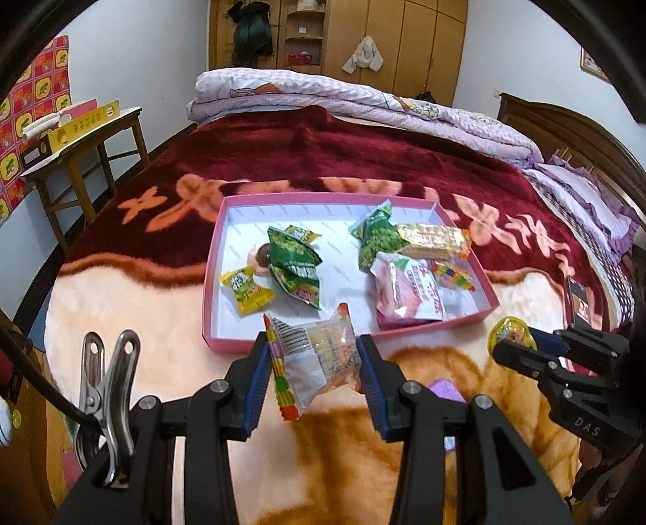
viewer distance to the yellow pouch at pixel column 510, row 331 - 5.2 in
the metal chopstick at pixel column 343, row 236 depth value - not in this picture
